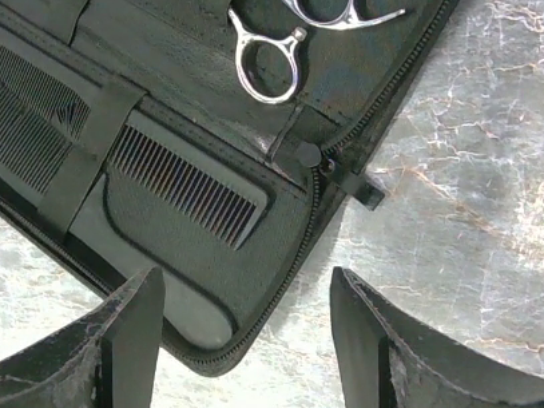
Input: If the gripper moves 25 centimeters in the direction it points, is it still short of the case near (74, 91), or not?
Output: no
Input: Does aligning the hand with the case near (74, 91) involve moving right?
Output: no
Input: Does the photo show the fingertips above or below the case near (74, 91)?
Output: below
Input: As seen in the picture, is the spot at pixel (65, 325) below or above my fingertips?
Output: below
